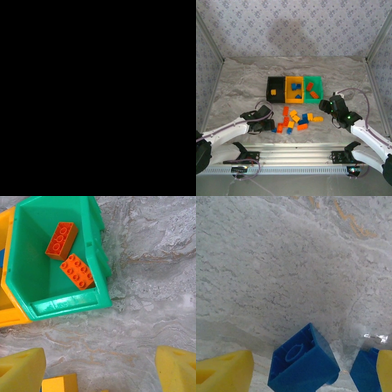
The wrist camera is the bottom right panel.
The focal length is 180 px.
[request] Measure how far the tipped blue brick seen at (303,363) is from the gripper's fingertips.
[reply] About 1.0 centimeters straight-line.
